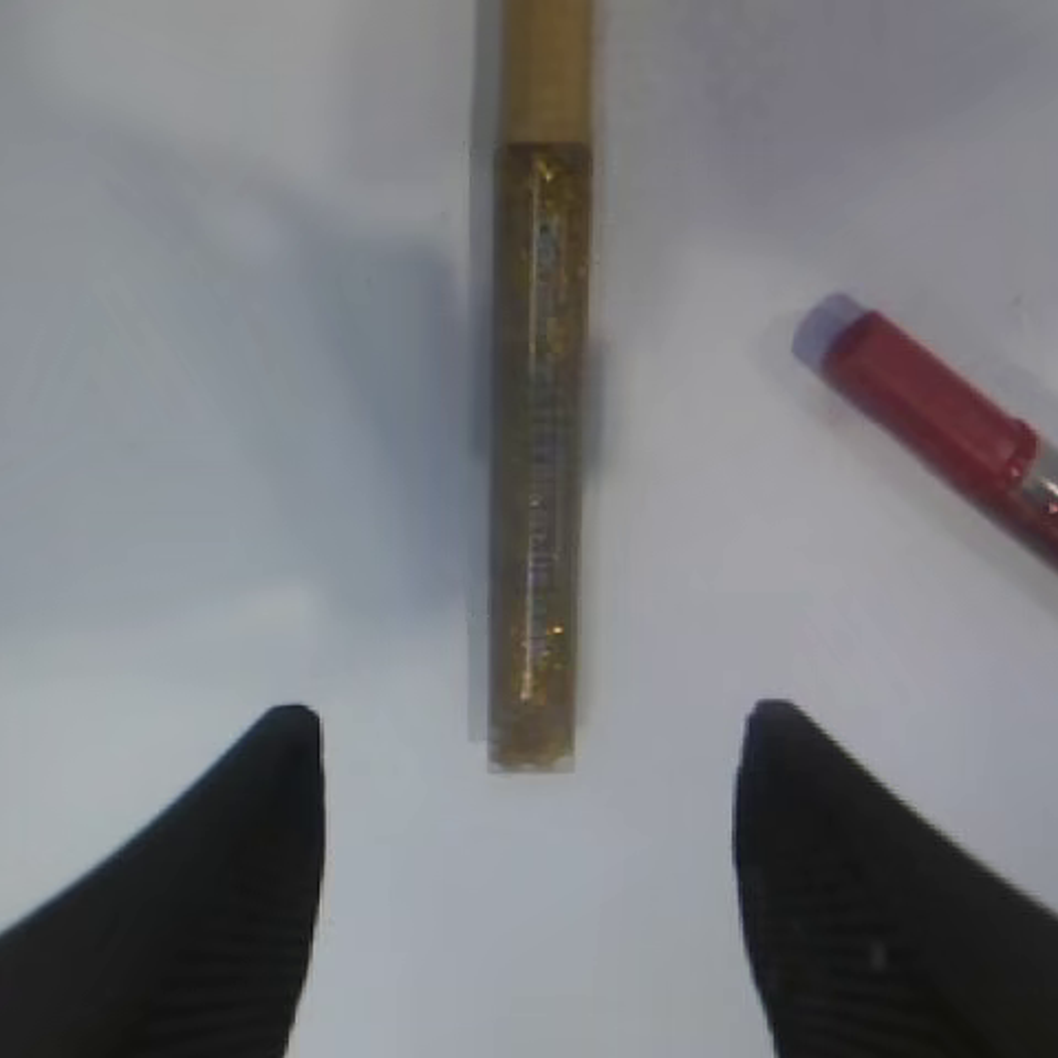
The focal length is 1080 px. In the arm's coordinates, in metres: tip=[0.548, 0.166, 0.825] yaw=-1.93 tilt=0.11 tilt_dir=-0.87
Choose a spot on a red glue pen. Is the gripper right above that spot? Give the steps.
Red glue pen: pixel (984, 450)
Where the gripper would land: (512, 624)
Error right in the image ~ 0.070 m
Error up in the image ~ 0.027 m
Image right, in the arm's axes = (cos(yaw), sin(yaw)) = (cos(-1.93), sin(-1.93)) = (-0.352, -0.936)
Image up, in the arm's axes = (-sin(yaw), cos(yaw)) = (0.936, -0.352)
Move = error right * image right + error up * image up = 0.070 * (-0.352, -0.936) + 0.027 * (0.936, -0.352) = (0.001, -0.075) m
Goal = tip + move = (0.548, 0.166) + (0.001, -0.075) = (0.549, 0.091) m
Distance to move = sqrt(0.001**2 + (-0.075)**2) = 0.075 m
Lined up (within 0.02 m)? 0.075 >= 0.02, so no
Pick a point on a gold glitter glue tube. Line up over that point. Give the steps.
Gold glitter glue tube: pixel (547, 54)
Where the gripper would land: (512, 624)
Error right in the image ~ 0.004 m
Error up in the image ~ 0.081 m
Image right, in the arm's axes = (cos(yaw), sin(yaw)) = (cos(-1.93), sin(-1.93)) = (-0.352, -0.936)
Image up, in the arm's axes = (-sin(yaw), cos(yaw)) = (0.936, -0.352)
Move = error right * image right + error up * image up = 0.004 * (-0.352, -0.936) + 0.081 * (0.936, -0.352) = (0.074, -0.032) m
Goal = tip + move = (0.548, 0.166) + (0.074, -0.032) = (0.622, 0.134) m
Distance to move = sqrt(0.074**2 + (-0.032)**2) = 0.081 m
Lined up already (within 0.02 m)? 0.081 >= 0.02, so no
